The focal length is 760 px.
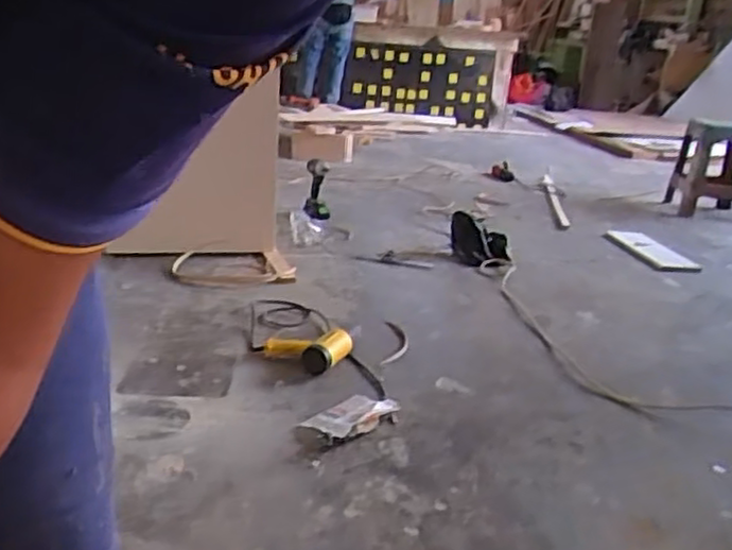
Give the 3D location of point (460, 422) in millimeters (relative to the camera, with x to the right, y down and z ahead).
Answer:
(198, 306, 1581)

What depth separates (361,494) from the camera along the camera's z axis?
1.333m

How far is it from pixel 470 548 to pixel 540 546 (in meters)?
0.116

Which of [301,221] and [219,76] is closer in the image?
[219,76]

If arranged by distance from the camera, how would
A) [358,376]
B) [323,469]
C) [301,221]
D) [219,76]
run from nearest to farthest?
[219,76] → [323,469] → [358,376] → [301,221]

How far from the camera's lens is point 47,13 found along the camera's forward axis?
218 mm

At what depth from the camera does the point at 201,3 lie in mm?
223

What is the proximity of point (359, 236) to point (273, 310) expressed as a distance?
911 mm

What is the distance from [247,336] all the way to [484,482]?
2.564 ft

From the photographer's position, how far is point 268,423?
1.512 meters

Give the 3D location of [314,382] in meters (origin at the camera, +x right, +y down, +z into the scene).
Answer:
(-0.115, 0.241, 1.701)

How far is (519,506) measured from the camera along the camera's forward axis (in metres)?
1.365

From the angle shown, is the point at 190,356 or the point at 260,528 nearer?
the point at 260,528

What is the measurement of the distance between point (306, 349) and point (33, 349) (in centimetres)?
147.2

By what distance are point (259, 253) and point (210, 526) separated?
132.8cm

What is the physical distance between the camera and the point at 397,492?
4.367ft

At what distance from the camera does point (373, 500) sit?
51.70 inches

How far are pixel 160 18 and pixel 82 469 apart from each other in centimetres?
33.3

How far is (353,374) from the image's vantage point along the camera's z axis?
5.702 feet

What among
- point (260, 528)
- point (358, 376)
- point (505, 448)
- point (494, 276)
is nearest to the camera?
point (260, 528)

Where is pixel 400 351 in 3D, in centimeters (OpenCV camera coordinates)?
(8.6, 19.1, 188.4)

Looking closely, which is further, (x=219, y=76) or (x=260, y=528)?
(x=260, y=528)

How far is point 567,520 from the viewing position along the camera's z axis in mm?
1271
